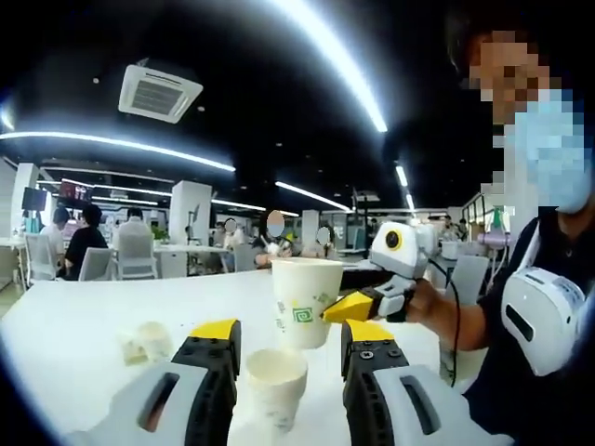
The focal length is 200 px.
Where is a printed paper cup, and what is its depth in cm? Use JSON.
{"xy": [304, 300], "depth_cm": 15.7}
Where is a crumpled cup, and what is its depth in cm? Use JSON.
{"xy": [144, 341], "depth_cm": 22.1}
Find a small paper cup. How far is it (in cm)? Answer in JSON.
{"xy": [275, 383], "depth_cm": 14.5}
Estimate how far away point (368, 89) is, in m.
1.648
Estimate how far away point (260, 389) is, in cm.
14.2
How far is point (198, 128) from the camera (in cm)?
255.4
